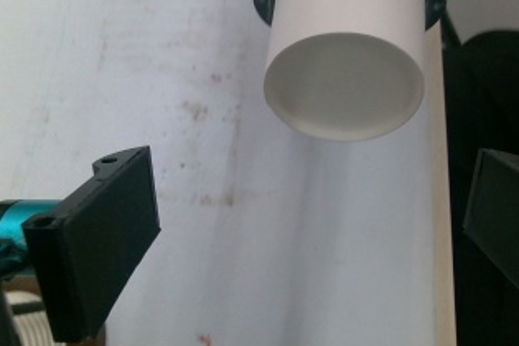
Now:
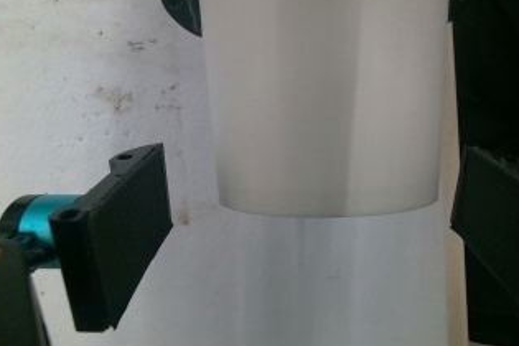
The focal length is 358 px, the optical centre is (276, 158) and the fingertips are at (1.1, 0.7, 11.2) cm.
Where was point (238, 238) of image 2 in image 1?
[267, 220]
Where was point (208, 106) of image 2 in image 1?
[260, 122]
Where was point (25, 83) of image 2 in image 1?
[136, 93]
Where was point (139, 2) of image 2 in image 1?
[224, 51]
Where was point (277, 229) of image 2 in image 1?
[299, 217]
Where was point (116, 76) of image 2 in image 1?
[199, 95]
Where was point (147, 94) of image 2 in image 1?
[218, 110]
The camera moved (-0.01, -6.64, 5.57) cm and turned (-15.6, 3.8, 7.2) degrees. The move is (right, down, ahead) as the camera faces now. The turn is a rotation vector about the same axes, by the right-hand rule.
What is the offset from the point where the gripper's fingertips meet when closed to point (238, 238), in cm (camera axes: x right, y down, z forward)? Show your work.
In image 1: (267, 220)
Lens distortion: small
Corrected for the turn = (267, 220) rotated by (15.6, -3.8, -7.2) degrees = (245, 124)
Disparity in y = 124 - 238 = -114 px
Pixels from centre = 124 - 158 = -34 px
Depth = (focal length * move down - pixels from centre * move ahead) / disparity = (358 * (-6.64) - (-34) * 5.57) / (-114) = (-2377.12 - (-189.38)) / (-114) = -2187.74 / (-114) = 19.2 cm
Right of the camera = (x - centre x) * depth / focal length = (238 - 276) * 19.2 / 358 = -2.0 cm
Down from the camera = (y - centre y) * depth / focal length = (238 - 158) * 19.2 / 358 = 4.3 cm
Offset = (right, down, depth) - fingertips = (-2.0, 4.3, 19.2) - (1.1, 0.7, 11.2) = (-3.1, 3.6, 8.0) cm
Between the fingers? no
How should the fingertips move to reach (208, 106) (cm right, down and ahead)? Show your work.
In image 1: (260, 122)
Lens distortion: small
Corrected for the turn = (260, 122) rotated by (15.6, -3.8, -7.2) degrees = (223, 22)
Disparity in y = 22 - 106 = -84 px
Pixels from centre = 22 - 158 = -136 px
Depth = (focal length * move down - pixels from centre * move ahead) / disparity = (358 * (-6.64) - (-136) * 5.57) / (-84) = (-2377.12 - (-757.52)) / (-84) = -1619.6 / (-84) = 19.3 cm
Right of the camera = (x - centre x) * depth / focal length = (208 - 276) * 19.3 / 358 = -3.7 cm
Down from the camera = (y - centre y) * depth / focal length = (106 - 158) * 19.3 / 358 = -2.8 cm
Offset = (right, down, depth) - fingertips = (-3.7, -2.8, 19.3) - (1.1, 0.7, 11.2) = (-4.8, -3.5, 8.1) cm
Between the fingers? no
